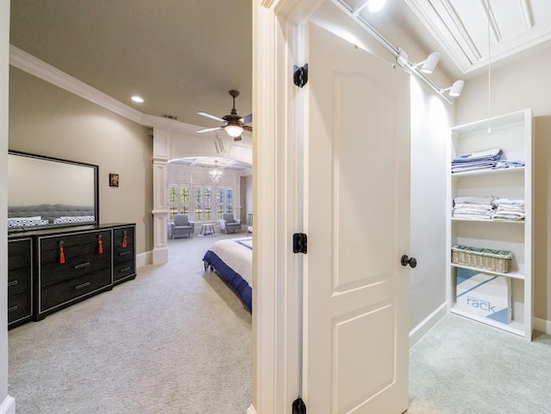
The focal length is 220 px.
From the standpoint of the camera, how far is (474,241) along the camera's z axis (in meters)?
2.42

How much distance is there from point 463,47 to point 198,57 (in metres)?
2.68

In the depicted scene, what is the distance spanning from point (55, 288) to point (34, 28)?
2.62m

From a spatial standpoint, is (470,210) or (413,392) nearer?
(413,392)

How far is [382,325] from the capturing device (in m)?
1.19

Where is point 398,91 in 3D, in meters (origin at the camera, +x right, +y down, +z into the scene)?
(0.72, -0.67, 1.27)

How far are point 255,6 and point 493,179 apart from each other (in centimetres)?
278

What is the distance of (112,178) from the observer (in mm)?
3782

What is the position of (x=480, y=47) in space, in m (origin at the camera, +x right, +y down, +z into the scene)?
(1.95, -1.50, 2.04)

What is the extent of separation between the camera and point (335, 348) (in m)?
1.02

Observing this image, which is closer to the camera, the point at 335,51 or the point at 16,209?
the point at 335,51

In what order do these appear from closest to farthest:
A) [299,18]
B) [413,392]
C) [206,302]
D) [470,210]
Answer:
1. [299,18]
2. [413,392]
3. [470,210]
4. [206,302]

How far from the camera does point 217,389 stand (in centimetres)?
148

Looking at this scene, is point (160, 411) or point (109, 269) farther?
point (109, 269)

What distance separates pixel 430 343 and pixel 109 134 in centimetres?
507

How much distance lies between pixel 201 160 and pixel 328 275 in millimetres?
8105

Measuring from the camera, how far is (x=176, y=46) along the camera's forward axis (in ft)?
7.69

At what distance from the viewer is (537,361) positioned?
5.38 feet

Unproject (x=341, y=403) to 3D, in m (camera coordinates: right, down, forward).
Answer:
(0.32, 0.94, 1.05)

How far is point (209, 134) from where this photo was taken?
5.09m

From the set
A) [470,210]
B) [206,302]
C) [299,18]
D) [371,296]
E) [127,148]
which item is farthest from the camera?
[127,148]

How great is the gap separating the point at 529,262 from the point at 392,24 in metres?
2.29

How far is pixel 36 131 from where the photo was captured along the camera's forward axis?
2.80 meters
